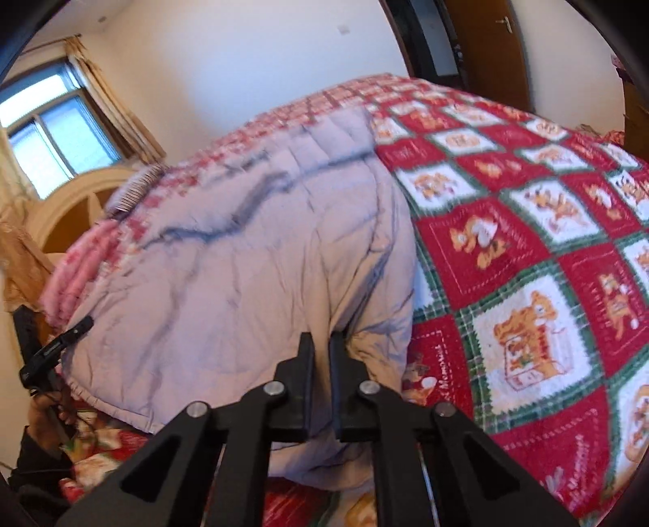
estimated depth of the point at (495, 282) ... 0.145 m
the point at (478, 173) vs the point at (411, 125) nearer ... the point at (478, 173)
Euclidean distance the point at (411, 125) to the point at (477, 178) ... 0.228 m
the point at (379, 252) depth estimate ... 0.171 m
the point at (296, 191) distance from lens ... 0.309 m
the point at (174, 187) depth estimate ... 0.866 m
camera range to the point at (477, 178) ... 0.220 m
